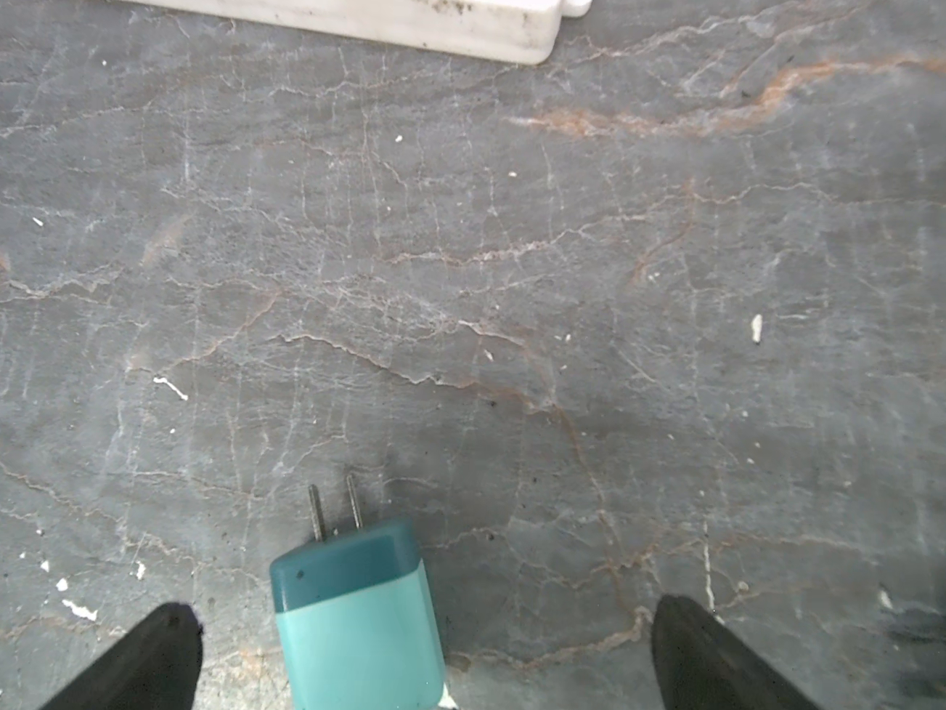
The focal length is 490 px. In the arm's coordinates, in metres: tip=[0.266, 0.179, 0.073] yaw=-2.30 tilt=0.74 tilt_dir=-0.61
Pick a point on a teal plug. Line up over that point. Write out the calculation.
Teal plug: pixel (357, 655)
Spot straight below the gripper: (441, 569)
Offset right in the picture ≈ -0.021 m
Offset up in the picture ≈ -0.017 m
Picture right, in the arm's axes = (cos(yaw), sin(yaw)) = (cos(-2.30), sin(-2.30)) = (-0.666, -0.746)
Picture up, in the arm's axes = (-sin(yaw), cos(yaw)) = (0.746, -0.666)
Move = offset right × picture right + offset up × picture up = -0.021 × (-0.666, -0.746) + (-0.017) × (0.746, -0.666) = (0.001, 0.027) m
New position = tip + move = (0.266, 0.179) + (0.001, 0.027) = (0.267, 0.206) m
Distance to move = √(0.001² + 0.027²) = 0.027 m
Lined up to begin with (within 0.02 m)? 0.027 ≥ 0.02, so no
